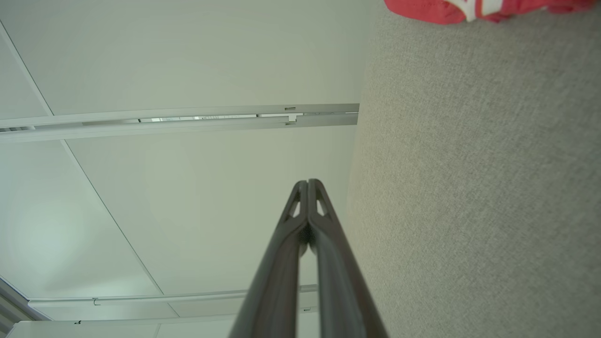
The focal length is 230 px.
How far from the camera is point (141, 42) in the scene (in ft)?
1.997

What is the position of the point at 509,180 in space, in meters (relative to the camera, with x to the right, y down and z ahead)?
(0.122, 0.007, 0.134)

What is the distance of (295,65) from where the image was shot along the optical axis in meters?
0.670

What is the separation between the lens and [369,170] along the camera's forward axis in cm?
35.3

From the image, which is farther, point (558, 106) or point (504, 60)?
point (504, 60)

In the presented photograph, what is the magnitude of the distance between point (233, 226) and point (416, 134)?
0.863m

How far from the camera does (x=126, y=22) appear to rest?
582 mm

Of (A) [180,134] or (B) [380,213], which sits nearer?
(B) [380,213]

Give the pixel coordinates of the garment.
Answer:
[470, 9]

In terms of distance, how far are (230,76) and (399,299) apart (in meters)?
0.664

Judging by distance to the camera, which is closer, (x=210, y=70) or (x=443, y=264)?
(x=443, y=264)

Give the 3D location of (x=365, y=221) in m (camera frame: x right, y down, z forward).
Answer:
(0.105, 0.088, 0.387)

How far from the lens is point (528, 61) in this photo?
0.388 ft

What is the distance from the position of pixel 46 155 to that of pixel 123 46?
47.8cm

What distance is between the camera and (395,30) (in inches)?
10.23

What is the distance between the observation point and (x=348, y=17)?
0.617 meters

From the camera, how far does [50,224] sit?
2.876 feet

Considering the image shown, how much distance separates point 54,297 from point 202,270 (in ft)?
2.758
